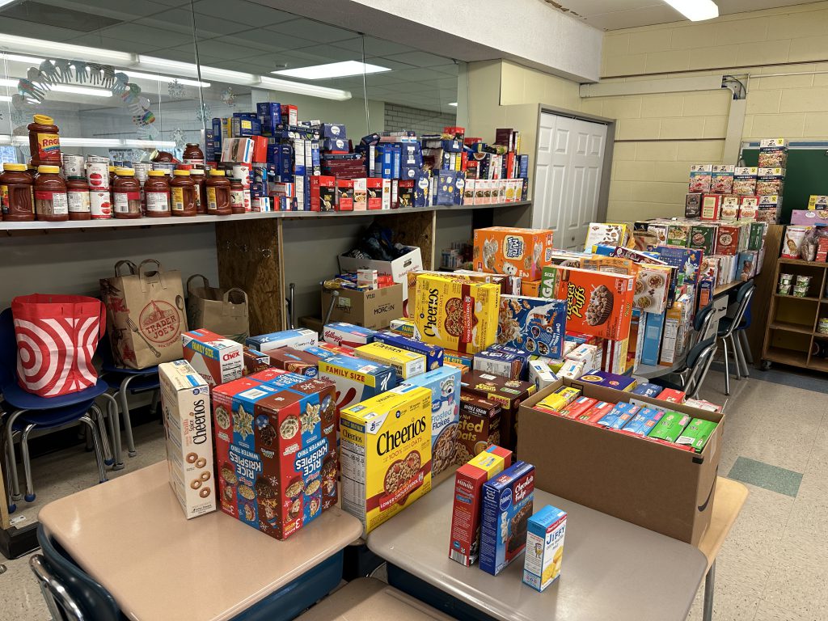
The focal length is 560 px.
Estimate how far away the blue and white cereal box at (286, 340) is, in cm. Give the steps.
Edge pixels: (245, 342), (318, 338)
True size ~ 24.9 cm
Size in the image = sqrt((318 - 245)**2 + (342 - 338)**2) = 73 px
Distance = focal length * true size / size in the image = 560 * 24.9 / 73 = 191.0 cm
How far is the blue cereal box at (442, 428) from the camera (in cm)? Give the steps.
Edge pixels: (418, 375), (454, 465)
True size ~ 29.4 cm
Size in the image = sqrt((454 - 418)**2 + (465 - 375)**2) = 97 px
Distance = focal length * true size / size in the image = 560 * 29.4 / 97 = 169.7 cm
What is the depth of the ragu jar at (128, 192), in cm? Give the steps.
Edge pixels: (125, 167), (127, 218)
True size ~ 24.6 cm
Size in the image = sqrt((127 - 125)**2 + (218 - 167)**2) = 51 px
Distance = focal length * true size / size in the image = 560 * 24.6 / 51 = 270.1 cm
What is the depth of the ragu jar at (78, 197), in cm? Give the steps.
Edge pixels: (77, 176), (80, 220)
True size ~ 20.0 cm
Size in the image = sqrt((80 - 77)**2 + (220 - 176)**2) = 44 px
Distance = focal length * true size / size in the image = 560 * 20.0 / 44 = 254.5 cm
